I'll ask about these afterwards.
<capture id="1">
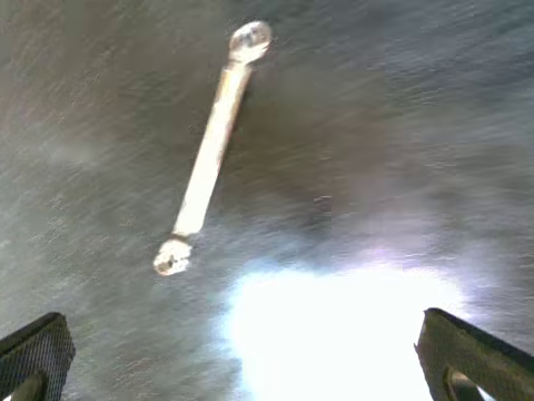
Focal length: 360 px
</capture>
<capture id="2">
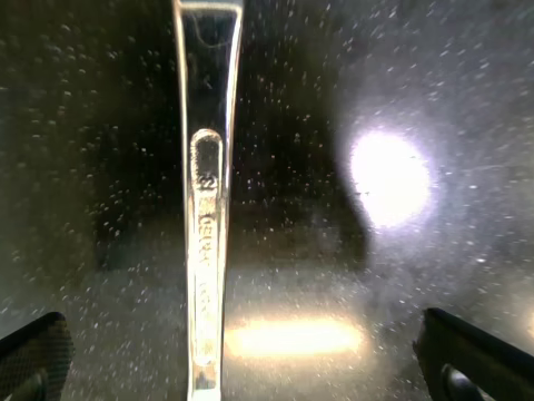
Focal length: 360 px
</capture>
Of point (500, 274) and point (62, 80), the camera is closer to point (62, 80).
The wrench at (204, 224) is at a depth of 11 centimeters.
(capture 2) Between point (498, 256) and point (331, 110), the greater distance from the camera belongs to point (498, 256).
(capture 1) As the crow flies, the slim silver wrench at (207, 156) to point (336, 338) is 16 centimeters.
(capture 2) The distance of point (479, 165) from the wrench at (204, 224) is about 8 centimeters.
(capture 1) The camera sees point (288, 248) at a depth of 27 centimeters.
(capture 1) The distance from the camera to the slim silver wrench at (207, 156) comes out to 28 centimeters.
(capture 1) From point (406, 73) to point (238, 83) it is 12 centimeters.
